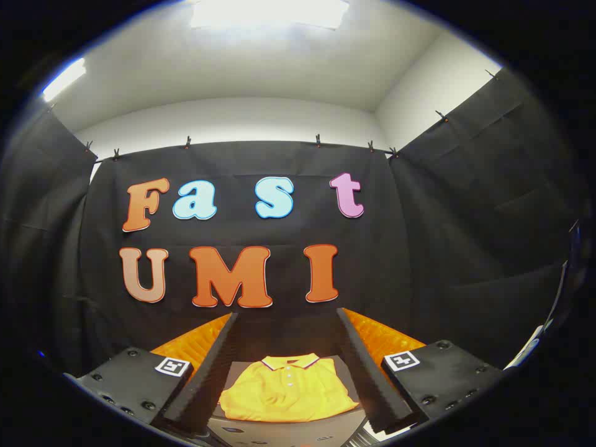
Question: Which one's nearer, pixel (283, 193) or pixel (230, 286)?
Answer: pixel (230, 286)

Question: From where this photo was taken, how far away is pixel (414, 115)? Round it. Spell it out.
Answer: one hundred thirty-nine centimetres

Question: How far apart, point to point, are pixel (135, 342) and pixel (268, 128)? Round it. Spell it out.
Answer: two hundred thirteen centimetres

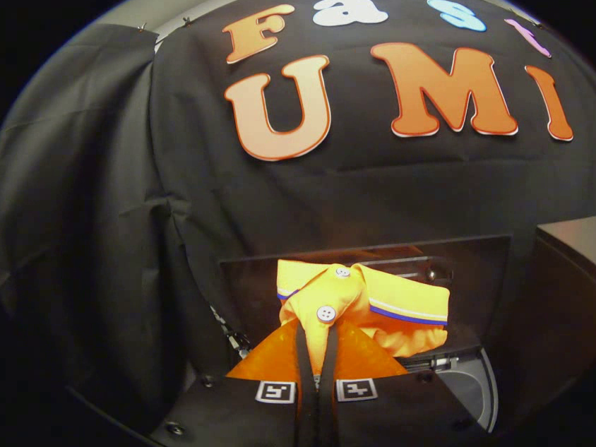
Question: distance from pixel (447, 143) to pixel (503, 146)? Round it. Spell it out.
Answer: eighteen centimetres

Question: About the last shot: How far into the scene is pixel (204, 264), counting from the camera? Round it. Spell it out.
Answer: seventy-seven centimetres

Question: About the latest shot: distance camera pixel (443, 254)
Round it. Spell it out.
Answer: twenty-three centimetres

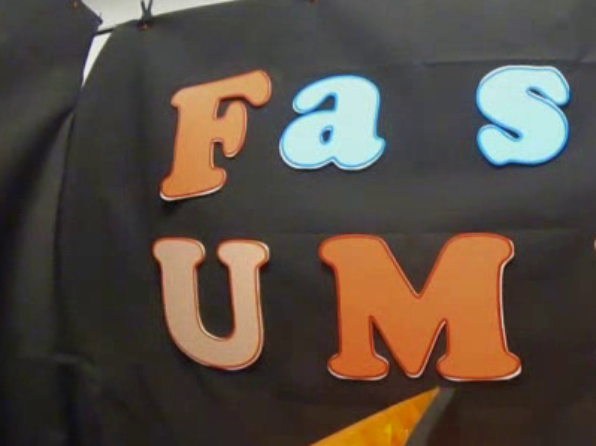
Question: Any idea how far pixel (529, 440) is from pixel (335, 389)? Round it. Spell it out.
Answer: thirty-eight centimetres

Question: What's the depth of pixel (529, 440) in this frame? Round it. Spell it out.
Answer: seventy-five centimetres

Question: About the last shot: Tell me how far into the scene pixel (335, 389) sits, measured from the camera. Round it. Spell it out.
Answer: ninety-one centimetres

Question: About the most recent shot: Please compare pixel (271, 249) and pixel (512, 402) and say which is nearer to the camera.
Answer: pixel (512, 402)

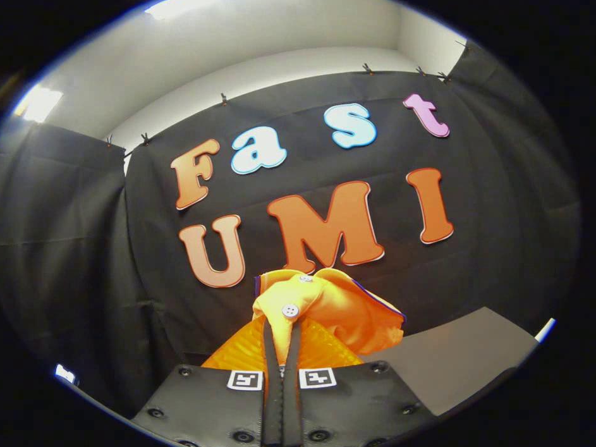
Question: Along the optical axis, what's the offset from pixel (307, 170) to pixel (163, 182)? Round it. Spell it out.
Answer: seventeen centimetres

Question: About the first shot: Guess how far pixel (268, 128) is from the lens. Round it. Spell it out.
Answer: one hundred sixty-nine centimetres

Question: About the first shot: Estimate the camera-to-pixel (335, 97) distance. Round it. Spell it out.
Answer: one hundred eighty-nine centimetres

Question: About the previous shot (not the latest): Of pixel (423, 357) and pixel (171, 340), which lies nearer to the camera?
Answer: pixel (423, 357)

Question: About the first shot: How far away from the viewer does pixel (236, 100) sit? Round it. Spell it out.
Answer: one hundred seventy-eight centimetres

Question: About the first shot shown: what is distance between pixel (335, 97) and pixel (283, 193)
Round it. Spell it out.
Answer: one hundred eighty-three centimetres

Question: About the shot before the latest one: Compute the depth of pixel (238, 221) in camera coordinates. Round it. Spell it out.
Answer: one hundred seven centimetres

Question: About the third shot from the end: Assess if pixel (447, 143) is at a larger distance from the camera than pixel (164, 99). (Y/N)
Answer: N

